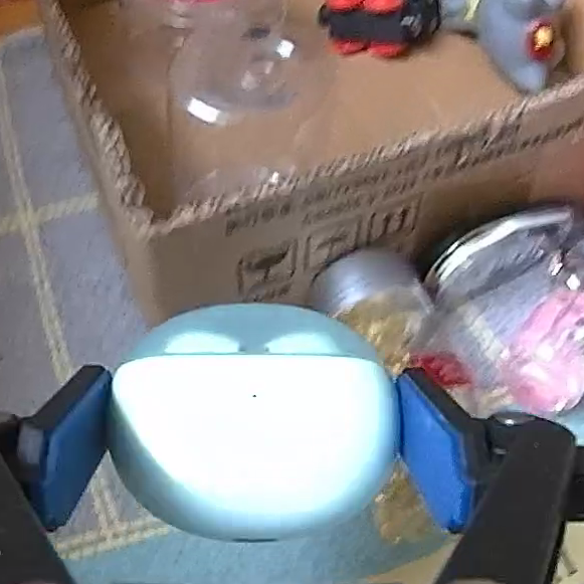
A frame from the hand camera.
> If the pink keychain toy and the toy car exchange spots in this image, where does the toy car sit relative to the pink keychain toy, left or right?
right
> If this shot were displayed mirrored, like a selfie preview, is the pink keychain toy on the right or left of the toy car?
left
